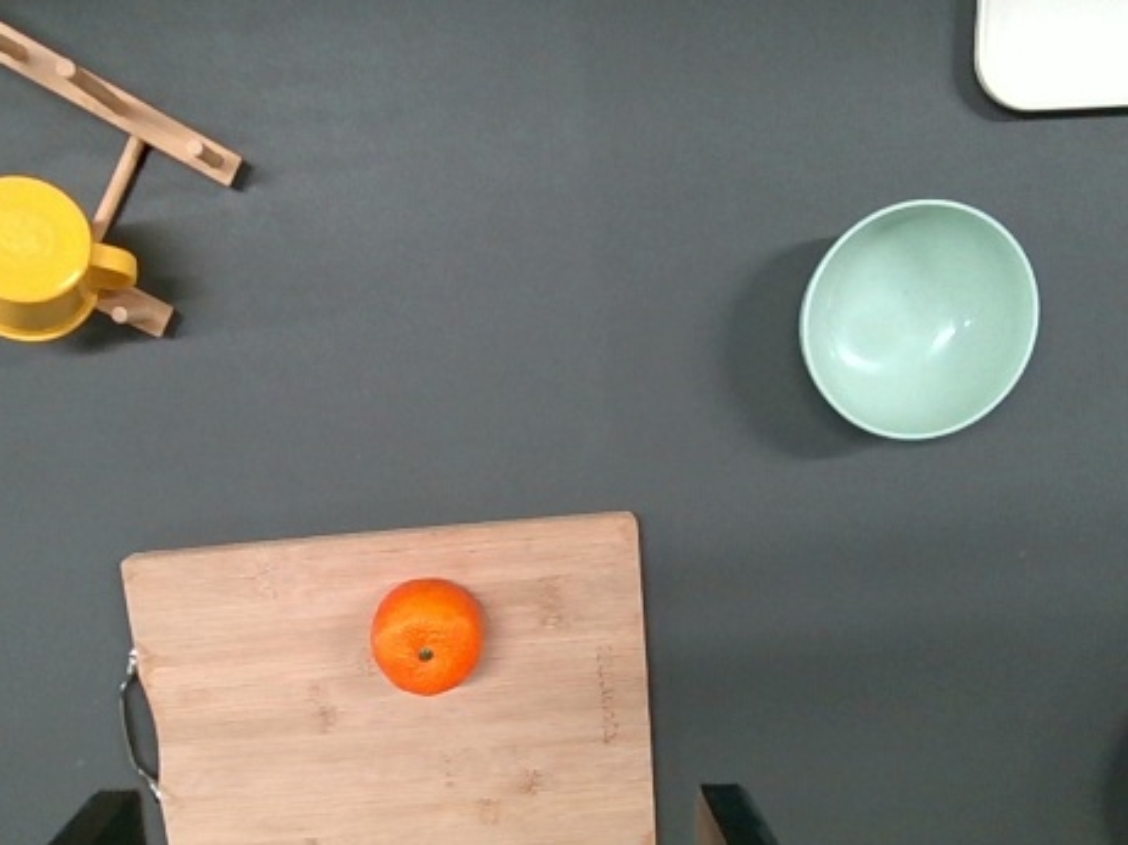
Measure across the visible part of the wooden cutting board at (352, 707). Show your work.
Real size ~ 32.7 cm
Opposite edges: (156, 723), (647, 684)
Apparent size = sqrt((647 - 156)**2 + (723 - 684)**2) = 493 px
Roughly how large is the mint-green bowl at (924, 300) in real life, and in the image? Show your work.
Real size ~ 13.3 cm
Opposite edges: (840, 238), (1000, 398)
Apparent size = sqrt((1000 - 840)**2 + (398 - 238)**2) = 226 px
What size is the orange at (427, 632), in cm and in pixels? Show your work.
Real size ~ 7.1 cm
Opposite edges: (427, 578), (427, 695)
Apparent size = 695 - 578 = 117 px
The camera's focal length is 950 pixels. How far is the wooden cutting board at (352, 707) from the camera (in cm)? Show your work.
Distance = focal length * real size / apparent size = 950 * 32.7 / 493 = 63.0 cm
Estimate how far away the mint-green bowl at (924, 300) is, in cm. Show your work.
Distance = focal length * real size / apparent size = 950 * 13.3 / 226 = 55.9 cm
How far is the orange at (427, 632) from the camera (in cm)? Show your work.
Distance = focal length * real size / apparent size = 950 * 7.1 / 117 = 57.6 cm
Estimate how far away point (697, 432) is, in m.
0.603
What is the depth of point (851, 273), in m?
0.573
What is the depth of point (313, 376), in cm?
59.9
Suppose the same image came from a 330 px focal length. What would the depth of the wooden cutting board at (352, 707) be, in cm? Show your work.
Distance = focal length * real size / apparent size = 330 * 32.7 / 493 = 21.9 cm
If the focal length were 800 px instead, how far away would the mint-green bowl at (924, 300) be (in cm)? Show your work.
Distance = focal length * real size / apparent size = 800 * 13.3 / 226 = 47.1 cm
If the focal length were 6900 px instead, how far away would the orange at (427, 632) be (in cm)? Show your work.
Distance = focal length * real size / apparent size = 6900 * 7.1 / 117 = 418.7 cm
